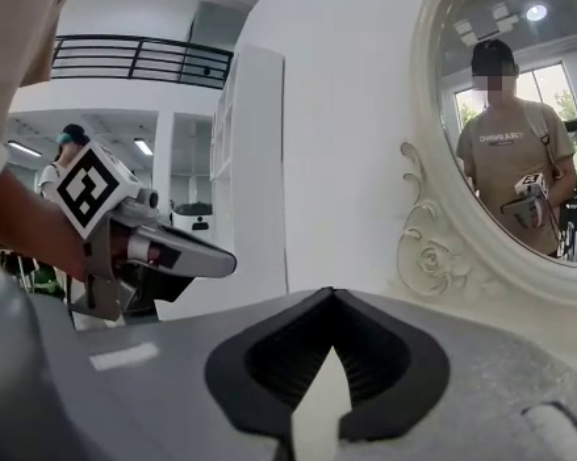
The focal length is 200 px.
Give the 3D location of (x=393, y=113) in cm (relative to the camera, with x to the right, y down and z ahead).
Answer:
(23.3, -26.6, 35.9)

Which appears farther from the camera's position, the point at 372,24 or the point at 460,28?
the point at 372,24

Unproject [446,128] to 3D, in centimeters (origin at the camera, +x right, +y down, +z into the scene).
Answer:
(27.6, -17.8, 25.0)

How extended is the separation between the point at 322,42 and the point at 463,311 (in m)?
0.959

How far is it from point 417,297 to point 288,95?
992mm

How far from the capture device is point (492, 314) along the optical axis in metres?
0.213

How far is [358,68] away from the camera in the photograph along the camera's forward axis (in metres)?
0.432

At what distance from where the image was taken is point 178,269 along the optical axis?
7.50 inches

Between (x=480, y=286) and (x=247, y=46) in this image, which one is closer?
(x=480, y=286)

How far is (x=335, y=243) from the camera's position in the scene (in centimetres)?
63.2

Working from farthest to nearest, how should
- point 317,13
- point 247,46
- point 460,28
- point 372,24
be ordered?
point 247,46 → point 317,13 → point 372,24 → point 460,28

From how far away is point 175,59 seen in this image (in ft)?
7.292

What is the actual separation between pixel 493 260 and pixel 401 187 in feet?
0.784

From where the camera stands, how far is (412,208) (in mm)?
325

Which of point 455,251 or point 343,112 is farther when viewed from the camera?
point 343,112

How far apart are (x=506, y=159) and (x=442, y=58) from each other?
0.236 metres

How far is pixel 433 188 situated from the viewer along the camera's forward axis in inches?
10.83

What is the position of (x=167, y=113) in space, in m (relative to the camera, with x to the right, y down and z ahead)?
(-1.767, -1.521, 2.377)

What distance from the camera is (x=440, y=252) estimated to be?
274 millimetres

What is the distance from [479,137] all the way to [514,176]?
0.091 m

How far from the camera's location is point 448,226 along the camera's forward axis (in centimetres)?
26.5

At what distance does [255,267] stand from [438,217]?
83.7cm

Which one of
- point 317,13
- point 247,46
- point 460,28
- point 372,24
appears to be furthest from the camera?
point 247,46
